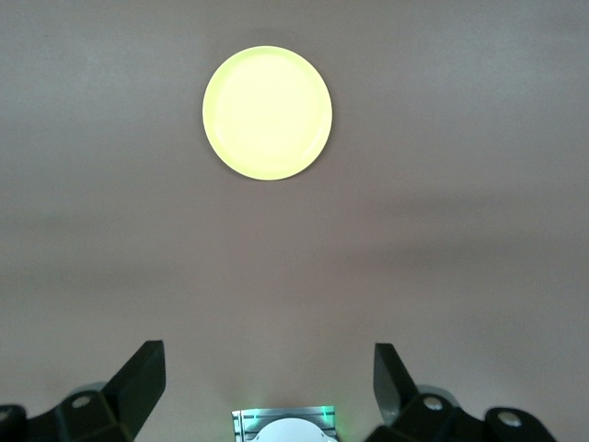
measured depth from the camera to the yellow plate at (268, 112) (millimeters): 521
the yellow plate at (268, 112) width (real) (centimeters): 18.5
